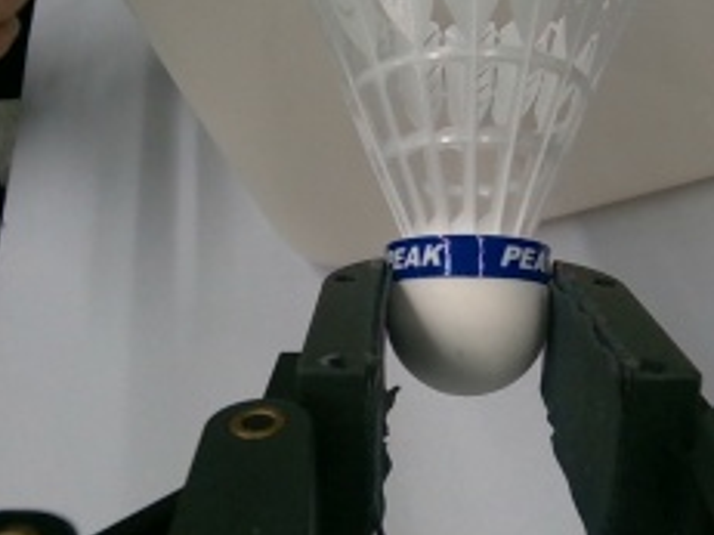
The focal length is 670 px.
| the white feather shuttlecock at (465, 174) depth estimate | 0.082 m |
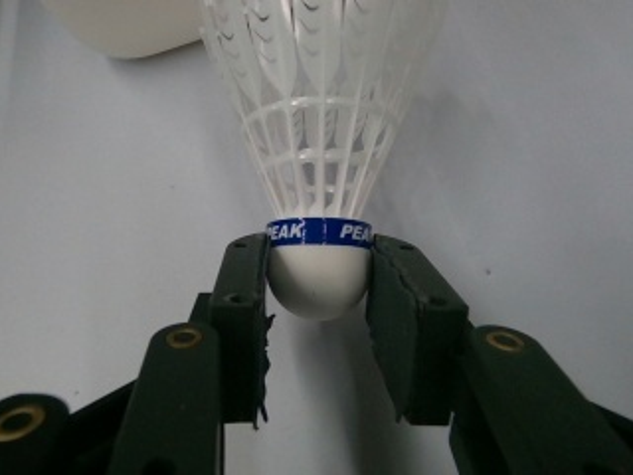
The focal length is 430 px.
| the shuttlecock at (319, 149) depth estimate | 0.082 m |
